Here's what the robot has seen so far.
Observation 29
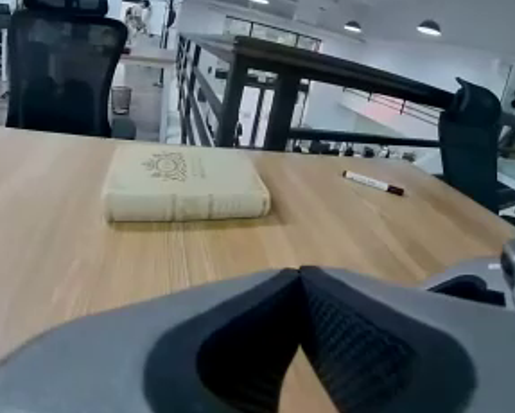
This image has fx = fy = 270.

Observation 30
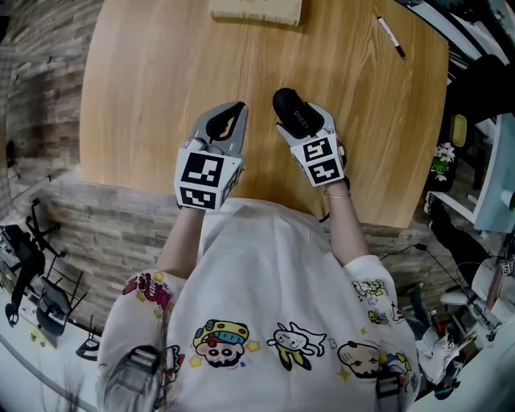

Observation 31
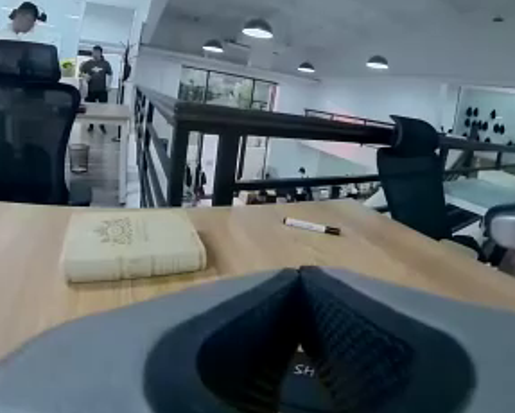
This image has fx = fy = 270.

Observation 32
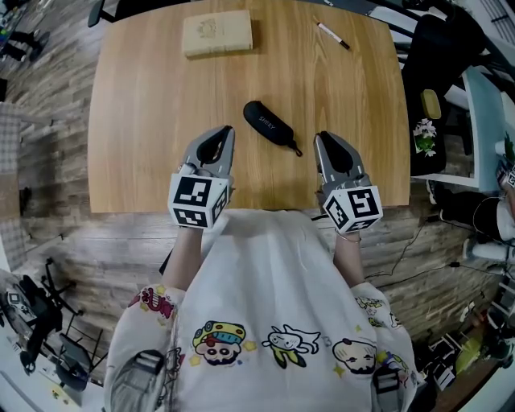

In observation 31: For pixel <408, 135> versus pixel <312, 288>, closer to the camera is pixel <312, 288>.
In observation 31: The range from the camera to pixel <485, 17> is three hundred twenty-one centimetres.
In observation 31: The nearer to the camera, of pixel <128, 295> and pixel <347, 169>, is pixel <128, 295>.
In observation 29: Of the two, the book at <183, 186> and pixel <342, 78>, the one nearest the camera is the book at <183, 186>.
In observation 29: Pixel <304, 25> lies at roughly five hundred sixty-eight centimetres from the camera.
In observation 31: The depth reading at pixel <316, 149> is five hundred ninety-five centimetres.
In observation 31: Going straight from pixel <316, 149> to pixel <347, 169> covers eighty-four centimetres.
